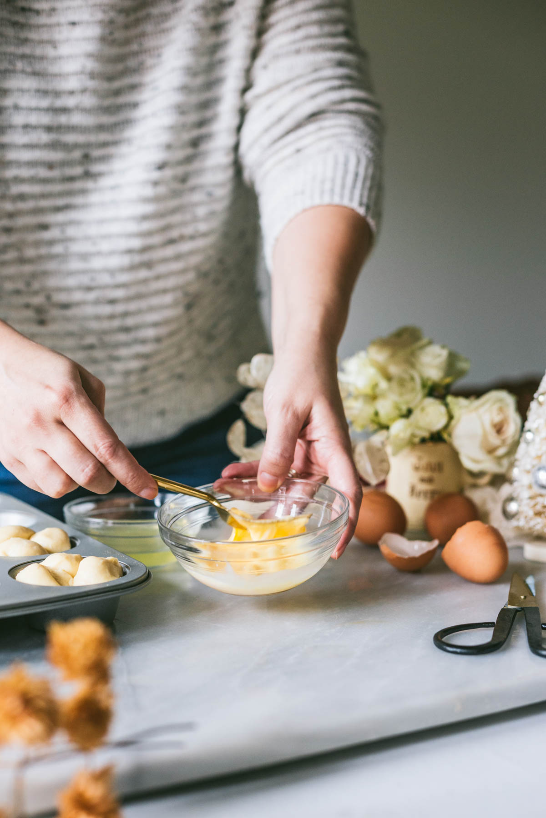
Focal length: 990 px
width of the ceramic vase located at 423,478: 7.4 cm
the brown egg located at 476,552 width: 4.5 cm
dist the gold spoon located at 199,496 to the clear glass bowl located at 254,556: 10.5 cm
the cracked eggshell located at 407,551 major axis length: 4.5 cm
